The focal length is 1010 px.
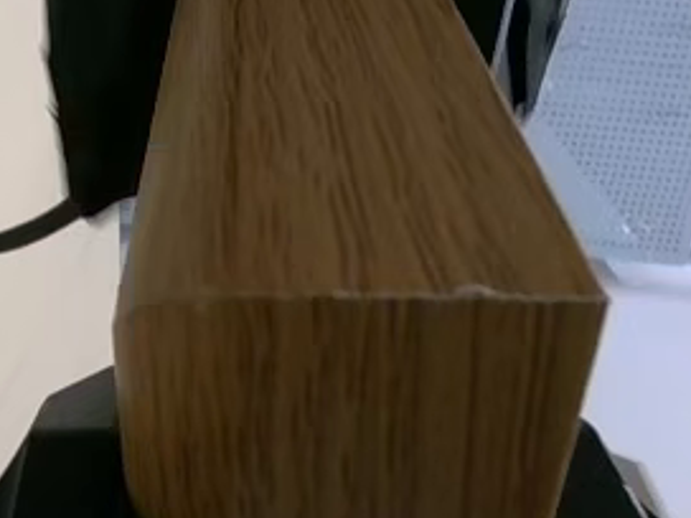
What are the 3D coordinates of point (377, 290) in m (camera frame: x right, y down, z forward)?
(0.002, 0.002, 0.058)

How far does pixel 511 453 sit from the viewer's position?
6.3cm

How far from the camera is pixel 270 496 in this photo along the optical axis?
61 millimetres

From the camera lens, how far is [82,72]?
4.81 inches

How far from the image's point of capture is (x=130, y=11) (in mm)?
126

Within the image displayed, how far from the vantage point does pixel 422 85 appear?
84 millimetres

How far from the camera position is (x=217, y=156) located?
0.071 metres

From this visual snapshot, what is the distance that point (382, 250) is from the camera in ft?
0.205

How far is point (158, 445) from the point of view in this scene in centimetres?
6.1

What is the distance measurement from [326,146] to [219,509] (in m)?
0.027

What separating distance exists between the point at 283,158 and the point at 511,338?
0.83 inches

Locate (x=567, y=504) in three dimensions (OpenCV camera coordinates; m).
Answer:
(0.015, 0.017, 0.073)

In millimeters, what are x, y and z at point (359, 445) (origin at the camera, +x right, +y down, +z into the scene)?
(1, 11, 61)

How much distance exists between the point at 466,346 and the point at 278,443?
1.2cm

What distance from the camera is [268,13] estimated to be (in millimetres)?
96

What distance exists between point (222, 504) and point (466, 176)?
0.028 meters
